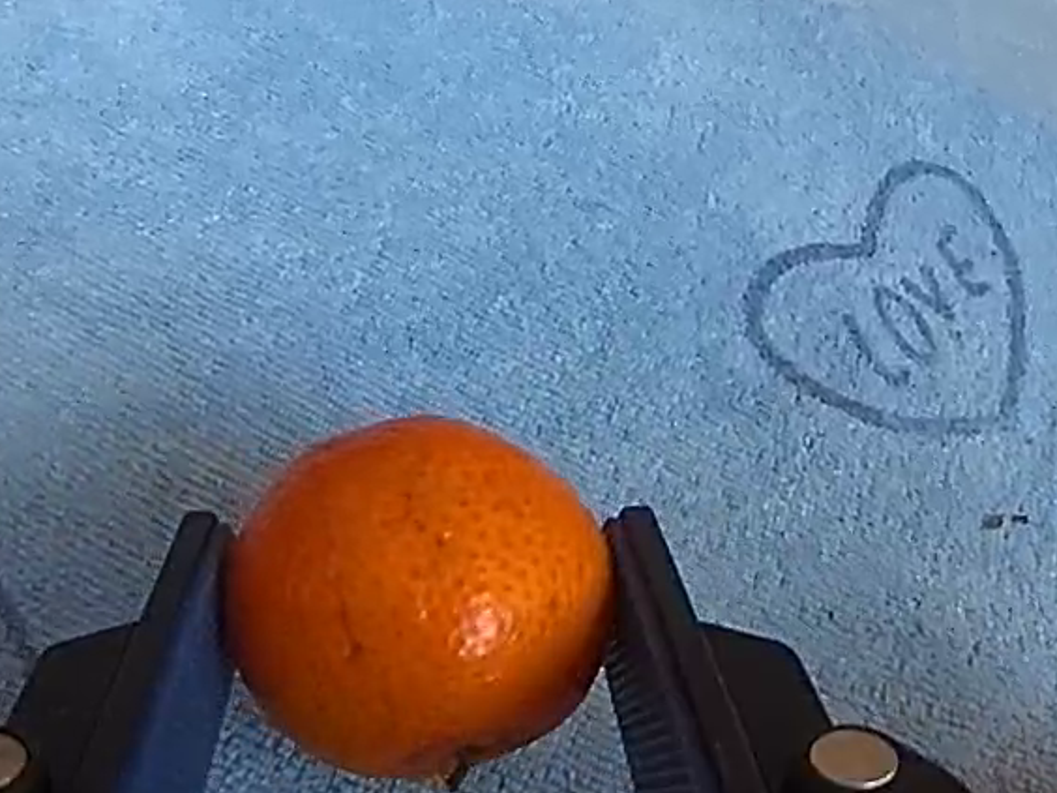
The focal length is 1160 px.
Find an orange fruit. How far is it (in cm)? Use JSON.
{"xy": [413, 595], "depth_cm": 9.8}
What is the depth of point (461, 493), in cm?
10.3
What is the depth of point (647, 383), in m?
0.185
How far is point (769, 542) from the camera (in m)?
0.165
